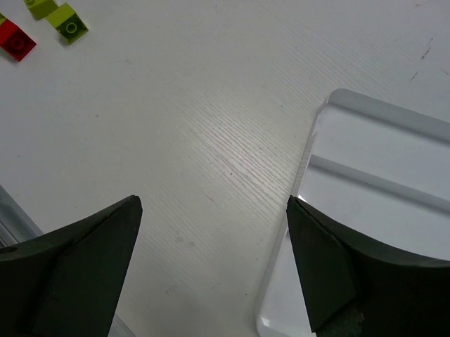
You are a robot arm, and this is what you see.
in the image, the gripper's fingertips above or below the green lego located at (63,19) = below
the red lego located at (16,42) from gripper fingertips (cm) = 35
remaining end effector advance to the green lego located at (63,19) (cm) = 26
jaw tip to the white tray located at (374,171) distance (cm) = 23
